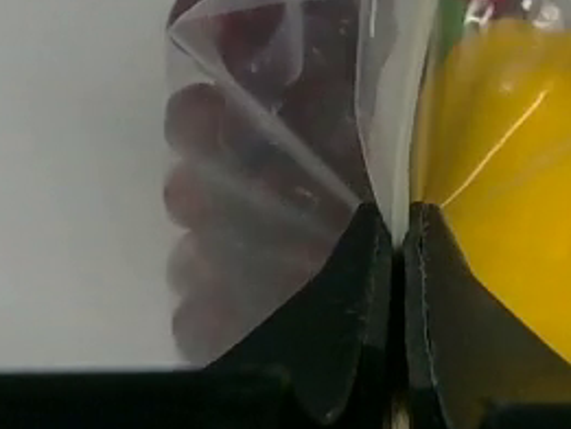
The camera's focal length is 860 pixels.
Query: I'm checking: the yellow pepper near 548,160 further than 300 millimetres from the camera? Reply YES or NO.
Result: NO
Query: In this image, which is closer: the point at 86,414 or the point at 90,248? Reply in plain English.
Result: The point at 86,414.
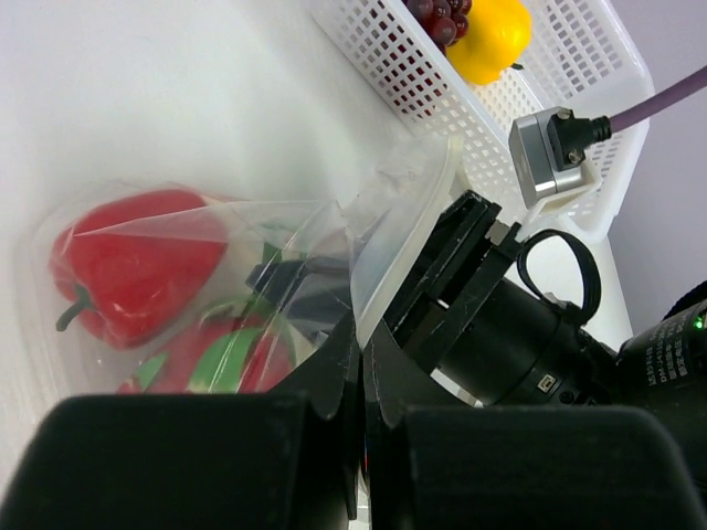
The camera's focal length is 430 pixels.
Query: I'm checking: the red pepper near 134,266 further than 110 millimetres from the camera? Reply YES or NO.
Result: YES
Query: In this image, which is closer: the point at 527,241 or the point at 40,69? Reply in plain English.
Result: The point at 527,241.
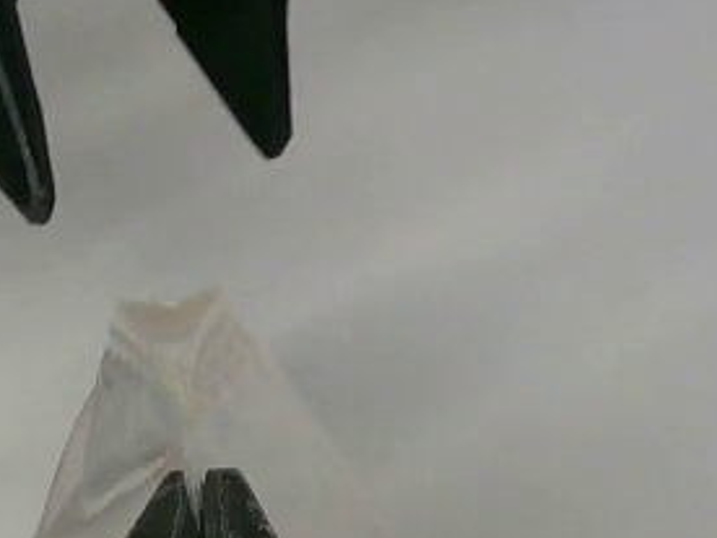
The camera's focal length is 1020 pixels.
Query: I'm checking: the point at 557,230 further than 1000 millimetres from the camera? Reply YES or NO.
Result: NO
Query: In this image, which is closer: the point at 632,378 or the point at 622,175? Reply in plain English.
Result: The point at 632,378.
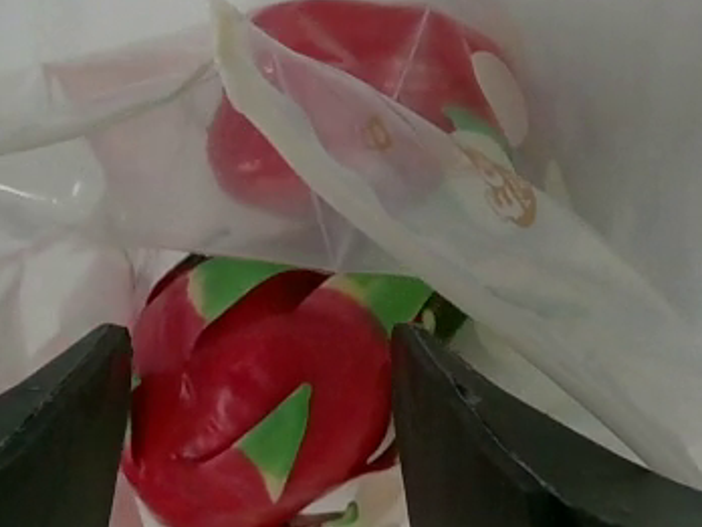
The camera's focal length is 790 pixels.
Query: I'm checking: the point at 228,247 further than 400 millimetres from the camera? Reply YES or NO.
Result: NO
